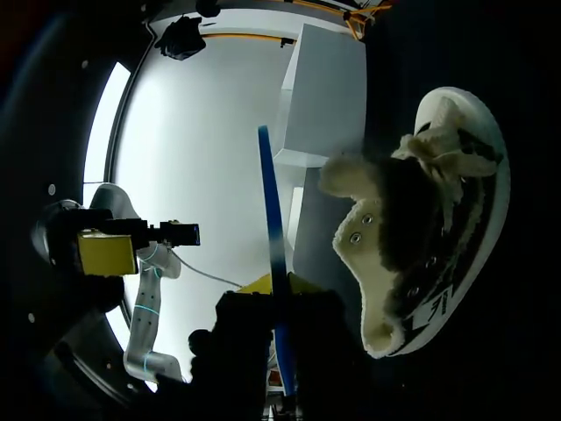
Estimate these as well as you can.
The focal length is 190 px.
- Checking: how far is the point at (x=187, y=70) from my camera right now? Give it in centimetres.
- 120.2cm
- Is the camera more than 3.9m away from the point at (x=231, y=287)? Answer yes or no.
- No
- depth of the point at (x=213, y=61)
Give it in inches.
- 47.9in
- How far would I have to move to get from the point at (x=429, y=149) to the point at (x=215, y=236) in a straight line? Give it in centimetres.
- 157.6cm
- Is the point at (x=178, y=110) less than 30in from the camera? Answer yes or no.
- No
